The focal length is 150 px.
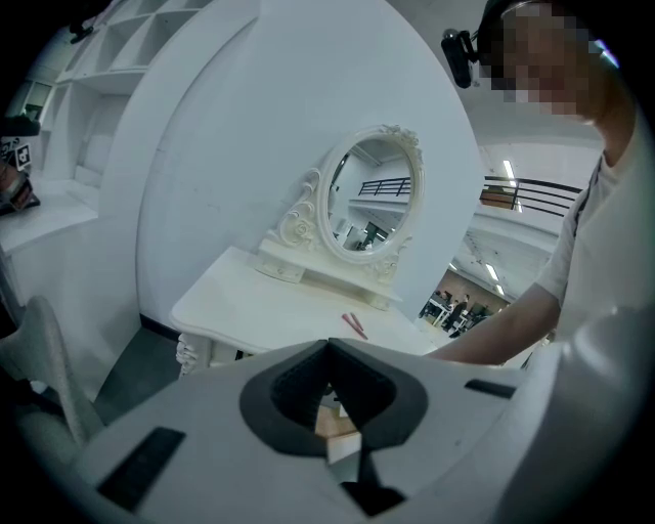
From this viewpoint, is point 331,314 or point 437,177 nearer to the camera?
point 331,314

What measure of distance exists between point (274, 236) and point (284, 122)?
48.2cm

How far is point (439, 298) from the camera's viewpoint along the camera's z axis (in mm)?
4650

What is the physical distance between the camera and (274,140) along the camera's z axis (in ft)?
1.67

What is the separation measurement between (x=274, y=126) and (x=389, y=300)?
0.95 m

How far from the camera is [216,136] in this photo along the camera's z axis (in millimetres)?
436

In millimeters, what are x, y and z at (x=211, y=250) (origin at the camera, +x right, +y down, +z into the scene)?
(-503, -55, 585)

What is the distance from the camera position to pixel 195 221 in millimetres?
531

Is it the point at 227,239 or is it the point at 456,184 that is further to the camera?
the point at 456,184

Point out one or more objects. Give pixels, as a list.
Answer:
- oval mirror (368, 205)

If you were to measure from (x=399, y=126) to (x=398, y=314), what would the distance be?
0.97 m

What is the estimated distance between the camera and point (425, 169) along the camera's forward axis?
0.68 meters

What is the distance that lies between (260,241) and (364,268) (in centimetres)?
51.9

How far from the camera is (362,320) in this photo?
21.85 inches

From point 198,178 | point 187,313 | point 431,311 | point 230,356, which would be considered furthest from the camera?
point 431,311

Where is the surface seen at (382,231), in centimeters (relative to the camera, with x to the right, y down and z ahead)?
(29.5, -16.3, 77.7)

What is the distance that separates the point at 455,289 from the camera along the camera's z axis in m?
4.46

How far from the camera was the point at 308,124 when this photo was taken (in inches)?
20.05
